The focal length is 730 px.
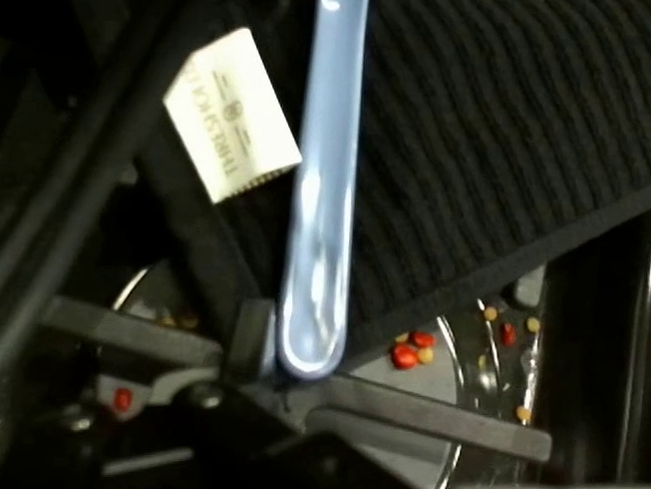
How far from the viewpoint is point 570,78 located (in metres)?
0.222

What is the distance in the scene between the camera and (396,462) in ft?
0.725

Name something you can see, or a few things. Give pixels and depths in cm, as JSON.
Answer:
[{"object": "blue fork", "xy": [324, 164], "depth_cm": 19.9}]

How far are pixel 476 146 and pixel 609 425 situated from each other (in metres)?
0.109

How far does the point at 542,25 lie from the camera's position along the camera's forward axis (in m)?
0.225

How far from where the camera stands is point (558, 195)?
0.215 m

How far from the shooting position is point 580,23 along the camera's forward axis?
0.743 ft

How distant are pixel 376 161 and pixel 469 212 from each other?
0.030m

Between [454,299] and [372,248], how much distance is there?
2.7 centimetres

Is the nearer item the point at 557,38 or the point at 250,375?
the point at 250,375

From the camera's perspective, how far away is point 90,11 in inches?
8.20

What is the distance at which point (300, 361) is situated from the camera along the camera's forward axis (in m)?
0.186

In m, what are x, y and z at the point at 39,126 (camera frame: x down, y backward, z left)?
(-0.044, -0.276, 0.107)

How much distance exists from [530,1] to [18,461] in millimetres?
197

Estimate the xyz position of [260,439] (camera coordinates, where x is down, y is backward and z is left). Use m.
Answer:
(0.027, -0.100, 0.009)

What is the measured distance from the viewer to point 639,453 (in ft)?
0.756

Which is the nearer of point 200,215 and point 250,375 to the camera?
point 250,375

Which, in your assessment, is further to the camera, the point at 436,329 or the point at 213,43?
the point at 436,329
